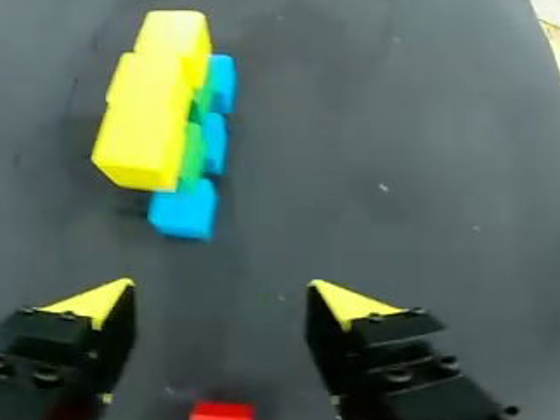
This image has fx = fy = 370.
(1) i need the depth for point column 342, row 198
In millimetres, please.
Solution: 238 mm
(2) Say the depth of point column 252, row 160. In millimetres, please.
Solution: 242 mm
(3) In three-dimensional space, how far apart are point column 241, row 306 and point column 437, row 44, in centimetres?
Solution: 27 cm
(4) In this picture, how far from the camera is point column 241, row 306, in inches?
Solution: 9 in
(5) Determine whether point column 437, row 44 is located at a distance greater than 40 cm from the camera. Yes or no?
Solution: no
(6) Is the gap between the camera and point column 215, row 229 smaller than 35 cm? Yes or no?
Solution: yes
